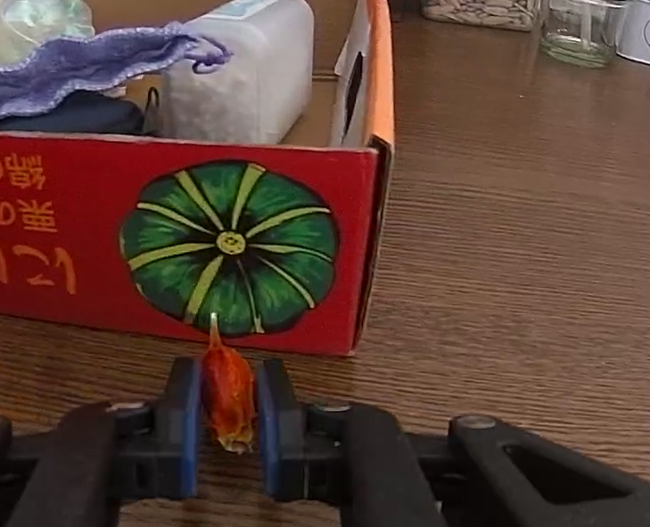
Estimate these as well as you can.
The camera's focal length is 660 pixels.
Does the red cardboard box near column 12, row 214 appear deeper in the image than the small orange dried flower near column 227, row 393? yes
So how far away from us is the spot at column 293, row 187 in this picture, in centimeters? The spot at column 293, row 187 has a depth from the camera of 16 cm.
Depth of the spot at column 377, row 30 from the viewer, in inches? The distance from the camera to the spot at column 377, row 30 is 9 in.
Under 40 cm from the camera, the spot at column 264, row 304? yes
